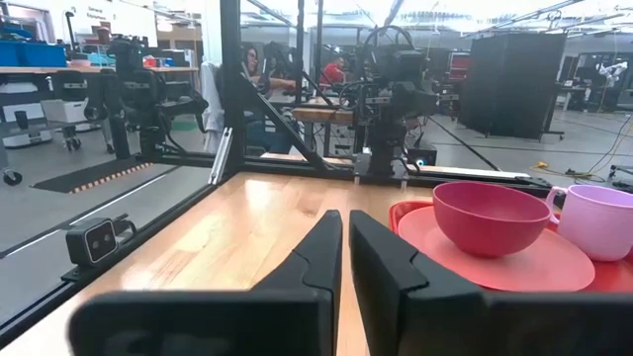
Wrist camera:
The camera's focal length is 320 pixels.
Q: The tray at (614, 276) vs point (436, 269): is the first one farther from the camera?
A: yep
Q: Estimate the real-world distance between the tray at (614, 276) and point (509, 181).
A: 34.8 cm
Q: Tell me if point (509, 181) is beyond 40 cm from the camera.
A: yep
Q: If you measured from the camera, would point (81, 173) or point (569, 83) be closer?
A: point (81, 173)
